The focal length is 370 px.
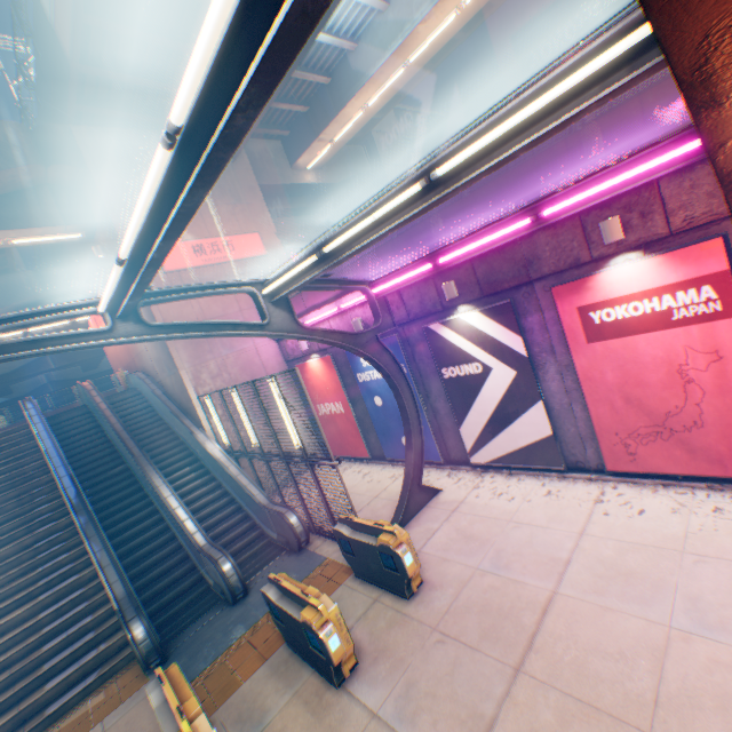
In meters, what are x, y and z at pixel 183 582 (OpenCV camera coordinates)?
(-4.98, 5.91, 9.98)

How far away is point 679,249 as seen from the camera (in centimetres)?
612

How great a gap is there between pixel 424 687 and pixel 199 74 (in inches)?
291

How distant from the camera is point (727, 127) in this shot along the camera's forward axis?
8.57ft

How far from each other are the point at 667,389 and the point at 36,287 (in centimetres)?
3056

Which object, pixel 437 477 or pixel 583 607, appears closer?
pixel 583 607

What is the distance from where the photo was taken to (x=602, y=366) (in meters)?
7.54

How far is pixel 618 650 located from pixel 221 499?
11.1 metres

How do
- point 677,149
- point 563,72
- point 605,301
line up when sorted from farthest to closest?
1. point 605,301
2. point 677,149
3. point 563,72

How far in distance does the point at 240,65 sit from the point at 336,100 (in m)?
16.3

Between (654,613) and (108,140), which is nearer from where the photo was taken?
(654,613)

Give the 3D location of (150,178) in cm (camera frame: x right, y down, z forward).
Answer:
(-168, -146, 286)

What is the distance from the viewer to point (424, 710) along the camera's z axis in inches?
200

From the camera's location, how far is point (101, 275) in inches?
659

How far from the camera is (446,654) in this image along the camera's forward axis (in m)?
5.73

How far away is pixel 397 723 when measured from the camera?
16.5ft

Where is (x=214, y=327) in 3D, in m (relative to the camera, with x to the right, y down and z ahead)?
(-2.93, -0.74, 7.09)

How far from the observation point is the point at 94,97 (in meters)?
12.6

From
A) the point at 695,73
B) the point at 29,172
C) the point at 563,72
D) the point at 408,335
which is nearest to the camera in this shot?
the point at 695,73

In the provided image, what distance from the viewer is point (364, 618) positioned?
7.04 m

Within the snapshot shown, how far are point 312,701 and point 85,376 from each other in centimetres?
7290

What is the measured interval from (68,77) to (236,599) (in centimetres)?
1603

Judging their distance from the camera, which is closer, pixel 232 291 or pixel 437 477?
pixel 232 291
